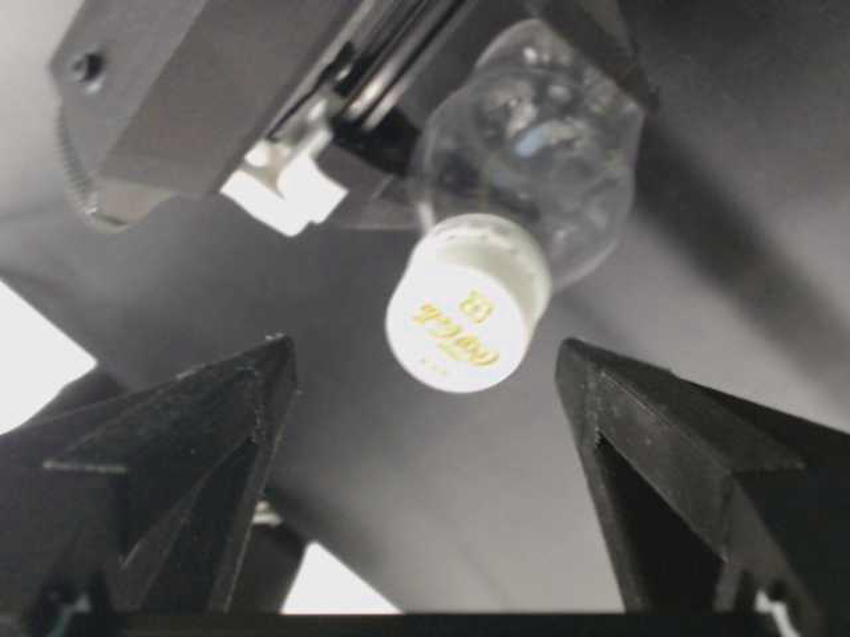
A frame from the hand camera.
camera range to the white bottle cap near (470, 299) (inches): 7
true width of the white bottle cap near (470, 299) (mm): 31
